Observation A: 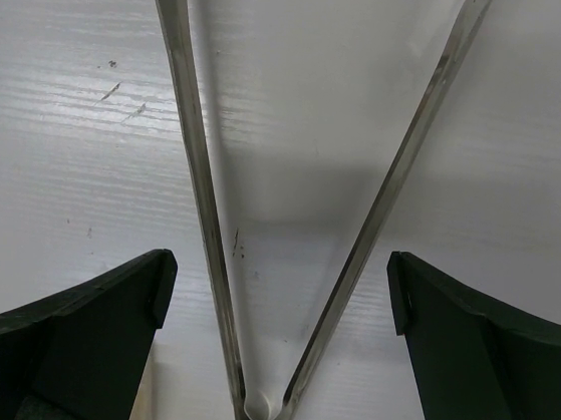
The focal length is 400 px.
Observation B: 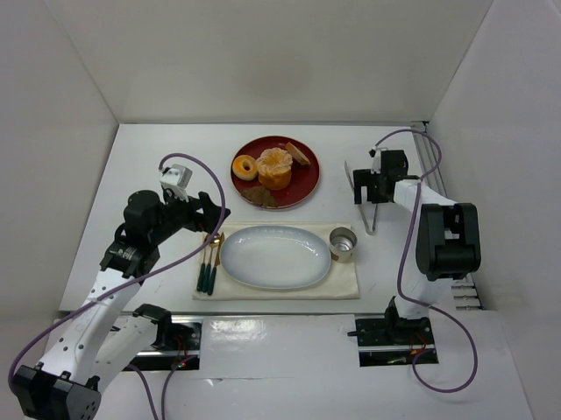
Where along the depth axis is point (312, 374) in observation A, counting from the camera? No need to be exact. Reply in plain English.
In camera coordinates, point (312, 374) in observation A has a depth of 20 cm.

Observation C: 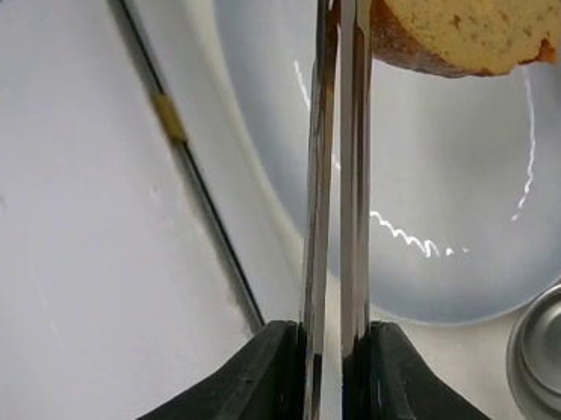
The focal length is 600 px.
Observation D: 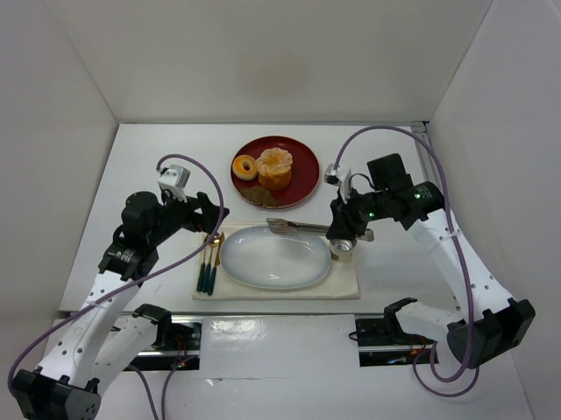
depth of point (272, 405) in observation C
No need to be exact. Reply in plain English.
Point (272, 405) in observation C is at a depth of 11 cm.

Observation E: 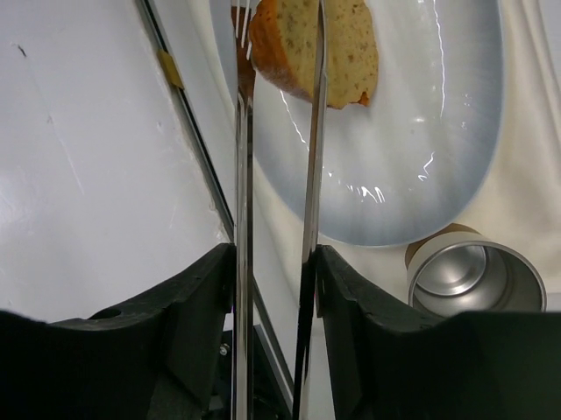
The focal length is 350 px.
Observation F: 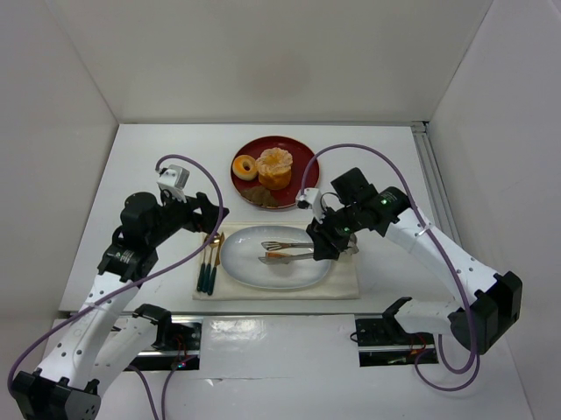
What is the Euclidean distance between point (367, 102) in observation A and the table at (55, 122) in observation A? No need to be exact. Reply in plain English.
distance from point (367, 102) in observation A to the table at (55, 122) in observation A is roughly 14 cm

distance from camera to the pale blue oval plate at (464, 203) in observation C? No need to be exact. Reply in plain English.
From where the picture was taken, the pale blue oval plate at (464, 203) in observation C is about 33 cm away.

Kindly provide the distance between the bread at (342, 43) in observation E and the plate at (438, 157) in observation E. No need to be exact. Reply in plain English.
The direct distance between the bread at (342, 43) in observation E and the plate at (438, 157) in observation E works out to 11 cm.

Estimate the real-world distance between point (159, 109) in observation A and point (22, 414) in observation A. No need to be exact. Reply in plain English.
The distance from point (159, 109) in observation A to point (22, 414) in observation A is 13 cm.

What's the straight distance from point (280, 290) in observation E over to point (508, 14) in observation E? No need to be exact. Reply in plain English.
The 3D distance between point (280, 290) in observation E and point (508, 14) in observation E comes to 29 cm.

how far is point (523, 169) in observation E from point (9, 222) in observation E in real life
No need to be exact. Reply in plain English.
The segment joining point (9, 222) in observation E and point (523, 169) in observation E has a length of 55 cm.

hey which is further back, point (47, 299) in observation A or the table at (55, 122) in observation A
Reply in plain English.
Between point (47, 299) in observation A and the table at (55, 122) in observation A, the object deeper in the scene is the table at (55, 122) in observation A.

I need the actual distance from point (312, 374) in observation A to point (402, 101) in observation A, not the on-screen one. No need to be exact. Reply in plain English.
Measured point to point, point (312, 374) in observation A and point (402, 101) in observation A are 14 cm apart.

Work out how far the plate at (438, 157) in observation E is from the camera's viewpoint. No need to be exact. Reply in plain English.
The camera sees the plate at (438, 157) in observation E at a depth of 26 cm.

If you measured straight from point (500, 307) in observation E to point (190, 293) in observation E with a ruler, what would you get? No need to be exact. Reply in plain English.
A straight line from point (500, 307) in observation E to point (190, 293) in observation E would be 23 cm long.

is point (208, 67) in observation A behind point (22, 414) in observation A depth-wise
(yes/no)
Yes

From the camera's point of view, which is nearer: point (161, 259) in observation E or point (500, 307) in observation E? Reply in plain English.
When point (161, 259) in observation E and point (500, 307) in observation E are compared by distance to the camera, the closer is point (500, 307) in observation E.

